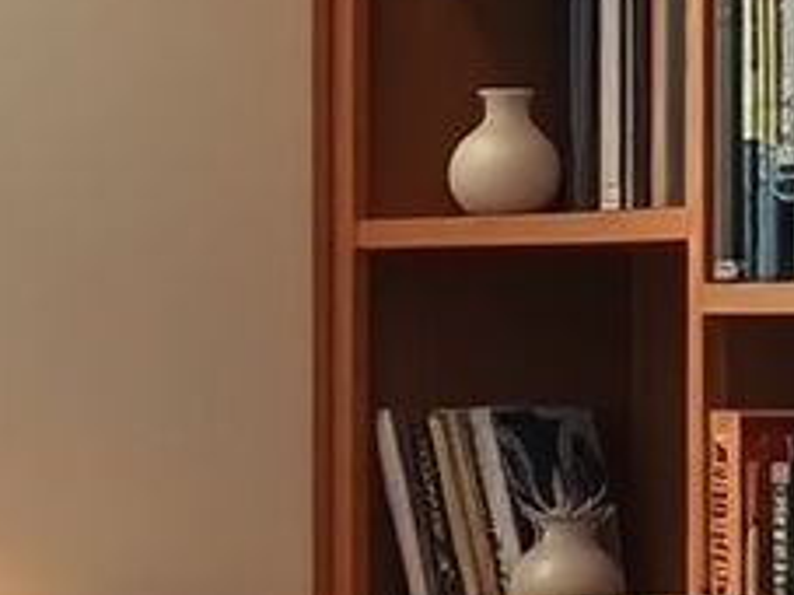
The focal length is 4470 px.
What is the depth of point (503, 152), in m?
4.570
